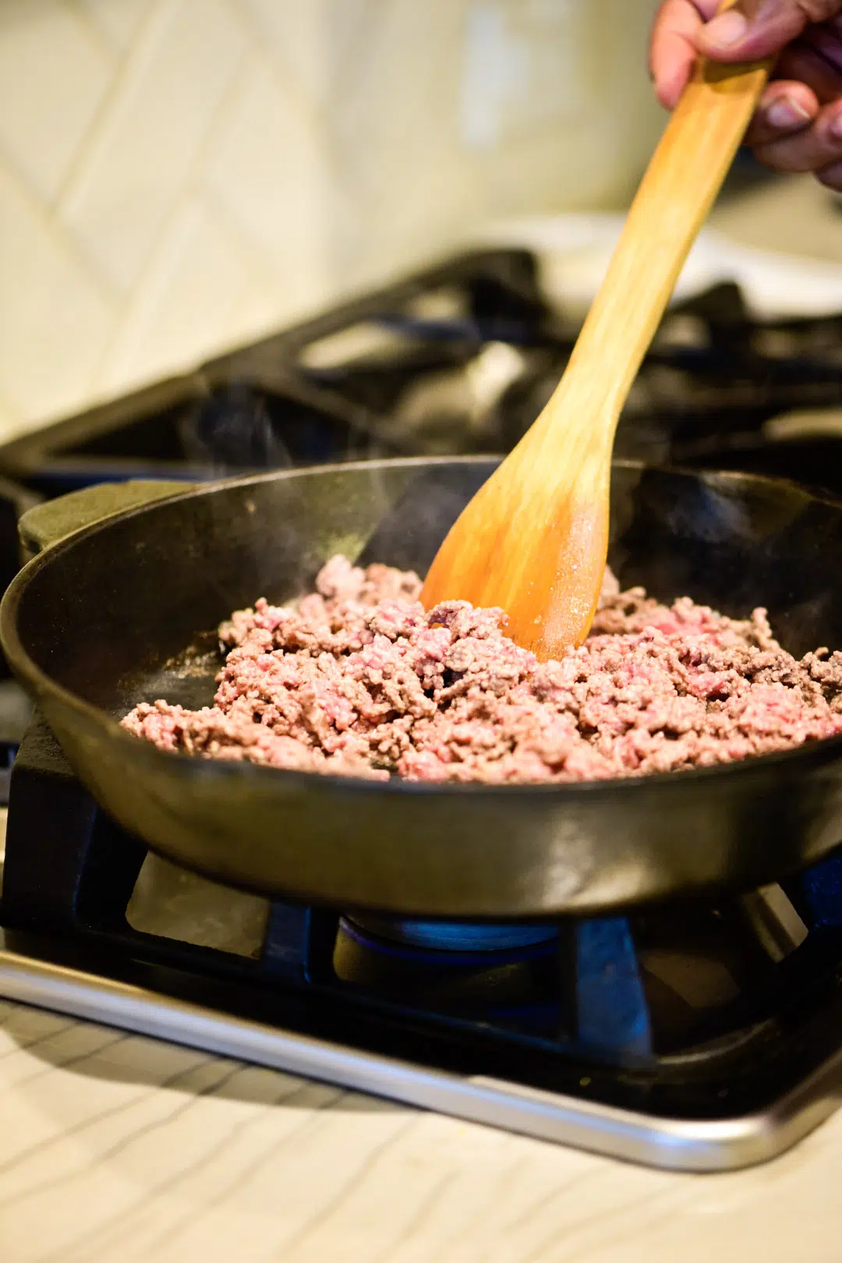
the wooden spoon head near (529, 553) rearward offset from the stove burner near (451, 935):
3.4 inches
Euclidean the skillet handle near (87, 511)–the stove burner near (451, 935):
8.9 inches
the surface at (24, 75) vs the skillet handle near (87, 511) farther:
the surface at (24, 75)
